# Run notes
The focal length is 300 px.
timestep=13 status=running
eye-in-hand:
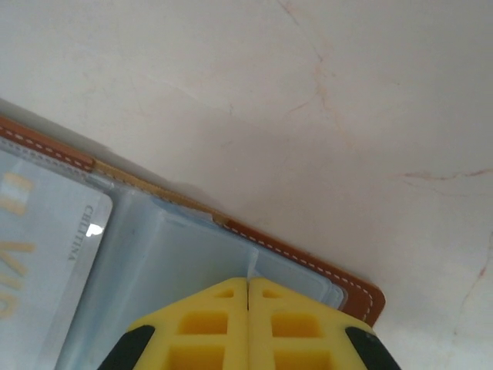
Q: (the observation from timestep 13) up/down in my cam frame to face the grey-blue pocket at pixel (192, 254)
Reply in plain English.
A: That's a move up.
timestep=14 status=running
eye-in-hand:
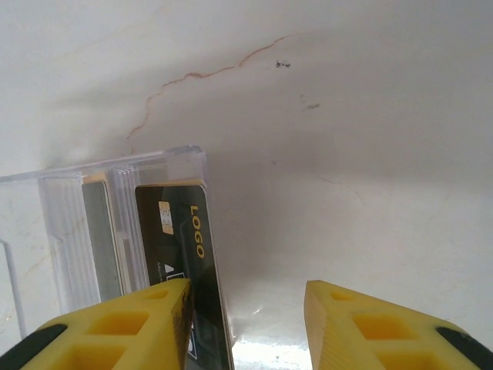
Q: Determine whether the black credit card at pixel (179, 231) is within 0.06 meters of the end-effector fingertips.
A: yes
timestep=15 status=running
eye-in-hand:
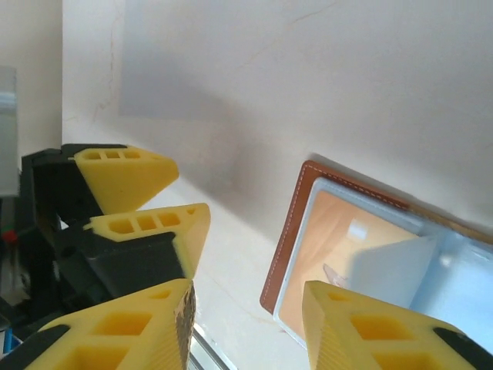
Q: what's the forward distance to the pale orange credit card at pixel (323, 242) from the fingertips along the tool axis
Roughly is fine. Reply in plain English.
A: Roughly 0.06 meters.
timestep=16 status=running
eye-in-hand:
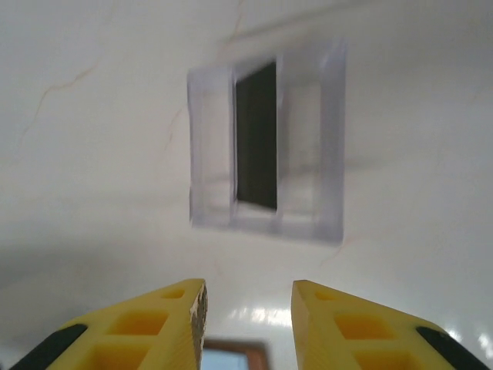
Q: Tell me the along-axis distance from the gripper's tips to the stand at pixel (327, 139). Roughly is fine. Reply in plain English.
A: 0.14 meters or so.
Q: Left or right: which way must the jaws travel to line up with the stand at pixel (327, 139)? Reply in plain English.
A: Going by the photo, right.
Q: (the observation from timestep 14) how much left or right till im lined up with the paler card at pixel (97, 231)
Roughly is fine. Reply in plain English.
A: Something like 0.08 meters to the left.
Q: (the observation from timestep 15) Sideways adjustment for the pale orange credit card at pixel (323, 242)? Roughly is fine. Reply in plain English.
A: It comes to 0.04 meters to the right.
